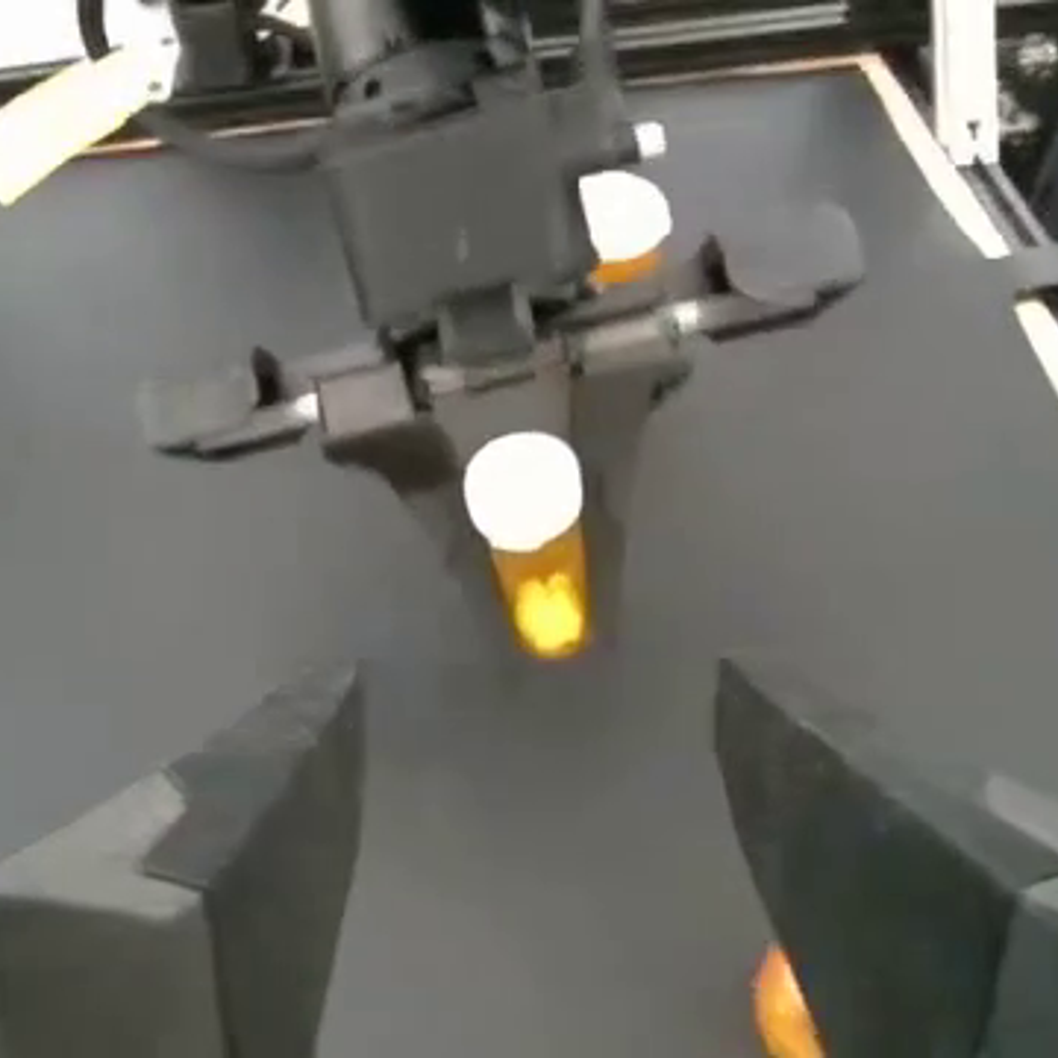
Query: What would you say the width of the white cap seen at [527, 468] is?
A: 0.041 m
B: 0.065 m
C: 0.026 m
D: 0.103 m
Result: C
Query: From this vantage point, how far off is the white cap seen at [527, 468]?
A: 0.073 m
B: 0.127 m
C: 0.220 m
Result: C
